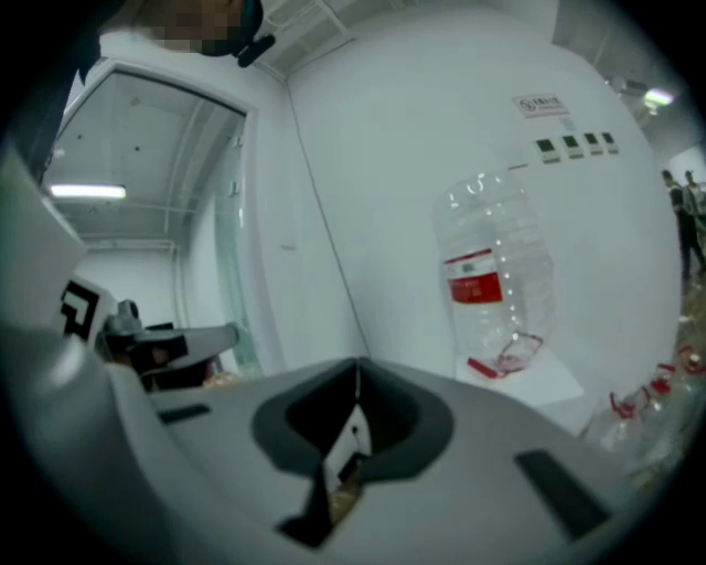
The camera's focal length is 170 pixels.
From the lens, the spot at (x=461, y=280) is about 12 inches away.
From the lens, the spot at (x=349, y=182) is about 26 inches away.
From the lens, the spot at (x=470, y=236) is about 11 inches away.
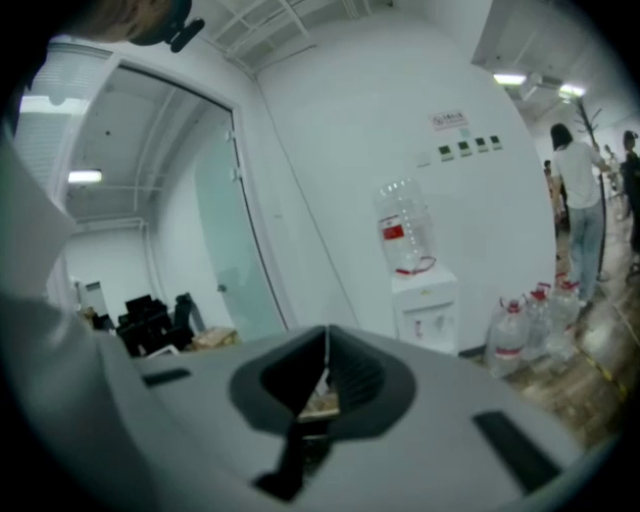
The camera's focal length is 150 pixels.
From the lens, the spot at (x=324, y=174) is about 35 inches away.
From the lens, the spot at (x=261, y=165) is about 38 inches away.
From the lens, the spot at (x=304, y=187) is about 37 inches away.
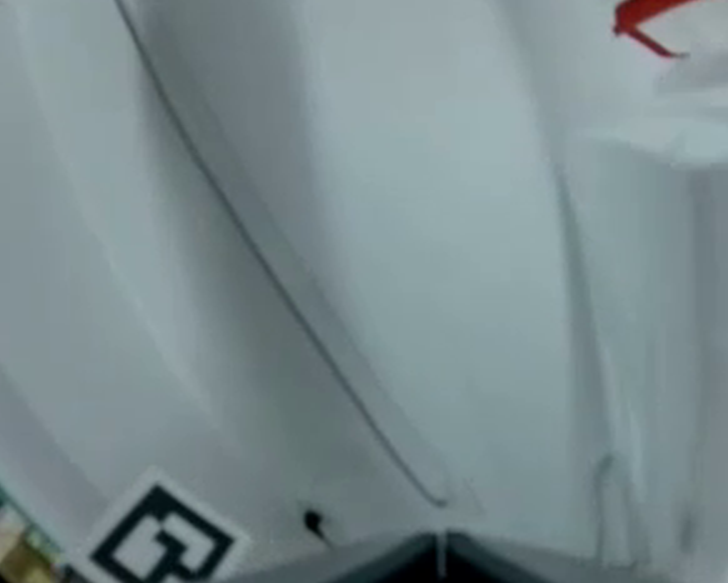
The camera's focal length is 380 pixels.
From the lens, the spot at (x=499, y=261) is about 14 inches away.
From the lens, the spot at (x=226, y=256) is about 18 inches away.
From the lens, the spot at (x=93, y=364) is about 18 inches away.
